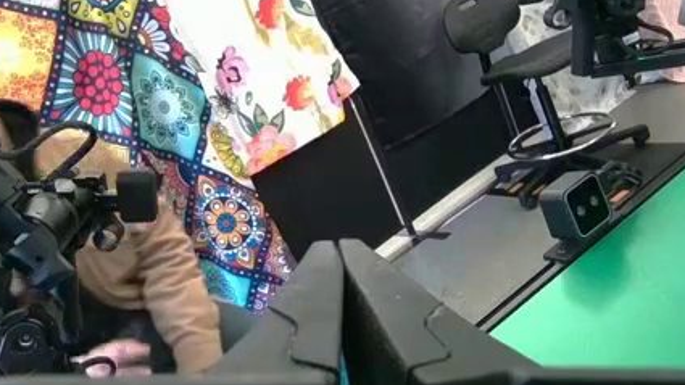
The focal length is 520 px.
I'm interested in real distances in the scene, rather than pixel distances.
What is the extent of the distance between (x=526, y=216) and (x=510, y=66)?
0.738 metres

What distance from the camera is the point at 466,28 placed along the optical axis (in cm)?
259.9

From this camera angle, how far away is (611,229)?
47.2 centimetres

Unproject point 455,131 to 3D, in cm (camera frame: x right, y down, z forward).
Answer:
(56.0, -31.3, 271.0)

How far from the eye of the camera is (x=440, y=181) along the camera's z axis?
2690 mm

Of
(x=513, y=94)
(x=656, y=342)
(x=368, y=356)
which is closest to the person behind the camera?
(x=368, y=356)

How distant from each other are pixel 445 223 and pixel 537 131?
723 millimetres

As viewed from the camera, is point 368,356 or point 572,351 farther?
point 572,351

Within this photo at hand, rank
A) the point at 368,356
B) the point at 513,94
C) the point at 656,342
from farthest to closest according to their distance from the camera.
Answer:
the point at 513,94 → the point at 656,342 → the point at 368,356

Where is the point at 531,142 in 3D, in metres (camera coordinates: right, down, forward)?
(0.956, -0.260, 2.788)

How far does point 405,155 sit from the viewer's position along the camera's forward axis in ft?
8.435

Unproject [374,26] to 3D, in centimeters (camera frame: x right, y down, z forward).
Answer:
(14.1, -76.6, 241.1)

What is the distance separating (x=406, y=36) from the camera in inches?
98.60

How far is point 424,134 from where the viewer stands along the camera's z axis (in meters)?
2.613

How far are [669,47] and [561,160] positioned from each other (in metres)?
1.817

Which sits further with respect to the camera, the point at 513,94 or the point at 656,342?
the point at 513,94

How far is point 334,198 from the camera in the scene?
7.827 ft

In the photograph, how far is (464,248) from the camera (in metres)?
2.322

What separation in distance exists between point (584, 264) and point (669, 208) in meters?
0.090

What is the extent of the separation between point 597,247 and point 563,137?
2321mm

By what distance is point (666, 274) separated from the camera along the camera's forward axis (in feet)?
1.276

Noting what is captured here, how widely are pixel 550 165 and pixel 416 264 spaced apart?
2.664ft
